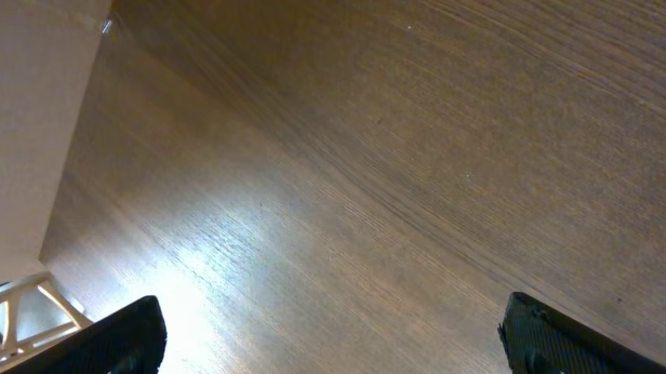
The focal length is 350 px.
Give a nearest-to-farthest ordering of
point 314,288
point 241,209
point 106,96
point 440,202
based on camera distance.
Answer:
point 440,202
point 314,288
point 241,209
point 106,96

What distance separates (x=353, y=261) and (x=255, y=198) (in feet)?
0.404

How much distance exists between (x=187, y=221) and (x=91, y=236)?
18.6cm

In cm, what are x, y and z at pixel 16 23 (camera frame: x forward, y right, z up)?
(37.6, -33.6, 17.4)

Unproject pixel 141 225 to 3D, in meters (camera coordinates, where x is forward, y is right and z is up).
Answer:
(0.451, -0.246, -0.049)

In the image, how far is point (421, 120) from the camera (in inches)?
11.77

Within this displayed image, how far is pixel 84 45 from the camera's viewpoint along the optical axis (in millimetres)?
437

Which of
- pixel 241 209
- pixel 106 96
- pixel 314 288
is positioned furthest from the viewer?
pixel 106 96

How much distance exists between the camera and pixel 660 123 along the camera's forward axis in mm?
236

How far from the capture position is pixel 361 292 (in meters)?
0.339

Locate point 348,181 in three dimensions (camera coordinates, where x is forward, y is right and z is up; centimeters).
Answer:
(33.1, 1.5, 0.6)

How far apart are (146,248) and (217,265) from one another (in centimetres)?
11.6

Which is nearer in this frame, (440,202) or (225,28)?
(440,202)

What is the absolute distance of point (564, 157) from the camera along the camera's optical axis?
26.0 centimetres

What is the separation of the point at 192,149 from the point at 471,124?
298 mm

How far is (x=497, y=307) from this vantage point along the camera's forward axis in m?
0.290

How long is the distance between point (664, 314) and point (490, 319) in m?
0.117

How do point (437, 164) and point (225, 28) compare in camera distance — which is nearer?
point (437, 164)

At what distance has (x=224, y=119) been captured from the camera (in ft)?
1.247

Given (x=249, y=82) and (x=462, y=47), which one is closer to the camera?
(x=462, y=47)

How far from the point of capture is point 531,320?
8.2cm

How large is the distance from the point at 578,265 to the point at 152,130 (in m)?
0.454

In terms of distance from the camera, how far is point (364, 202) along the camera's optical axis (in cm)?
32.7
